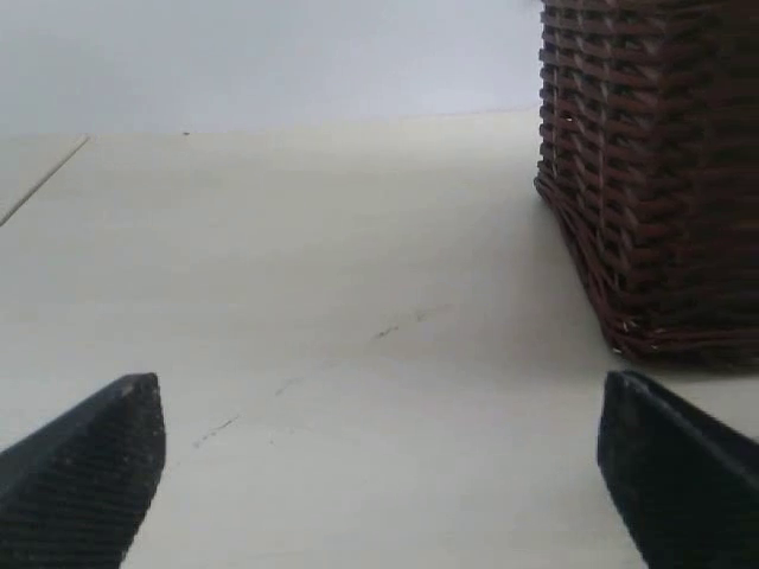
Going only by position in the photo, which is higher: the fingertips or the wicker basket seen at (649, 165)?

In the photo, the wicker basket seen at (649, 165) appears higher than the fingertips.

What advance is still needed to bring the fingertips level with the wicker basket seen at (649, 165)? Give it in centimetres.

The wicker basket seen at (649, 165) is 19.2 cm ahead.

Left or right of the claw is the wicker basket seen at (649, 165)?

That's right.

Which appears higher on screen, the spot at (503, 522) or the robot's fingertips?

In the image, the robot's fingertips appear higher than the spot at (503, 522).

